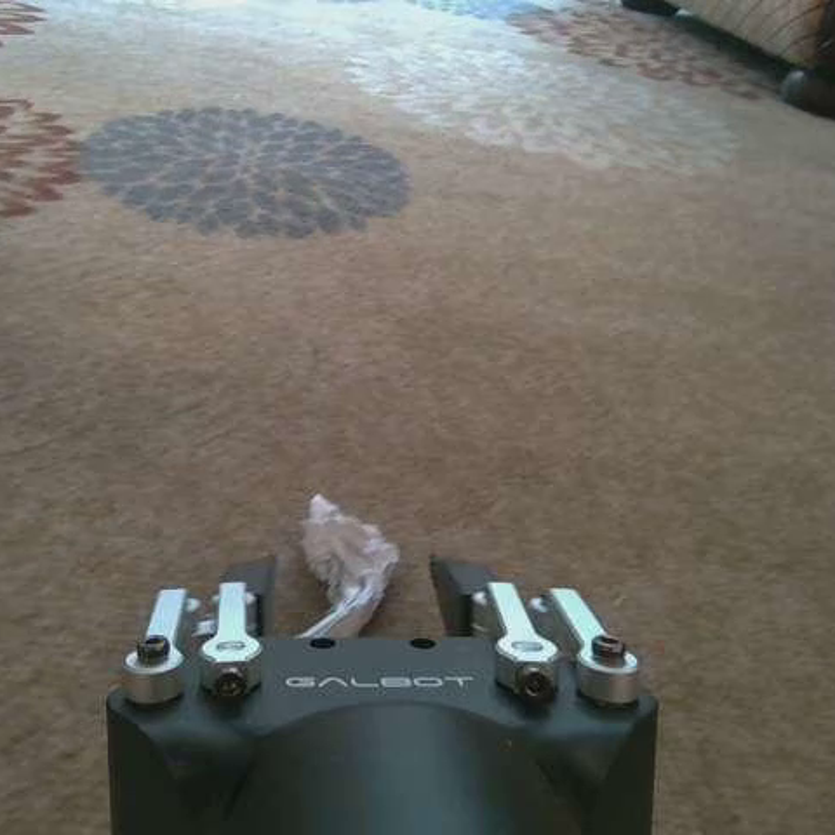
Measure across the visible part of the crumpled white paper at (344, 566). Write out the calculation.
True size ≈ 2.9 cm
Edges: (308, 566), (395, 567)
Apparent size = √((395 - 308)² + (567 - 566)²) = 87 px
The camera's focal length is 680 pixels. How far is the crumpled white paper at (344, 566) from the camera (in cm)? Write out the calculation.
Depth = focal length · true size / apparent size = 680 · 2.9 / 87 = 22.7 cm
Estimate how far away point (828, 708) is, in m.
0.218
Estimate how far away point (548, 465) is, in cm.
29.3
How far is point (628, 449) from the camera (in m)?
0.307
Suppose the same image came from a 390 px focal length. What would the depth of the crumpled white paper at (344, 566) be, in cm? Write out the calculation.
Depth = focal length · true size / apparent size = 390 · 2.9 / 87 = 13.0 cm
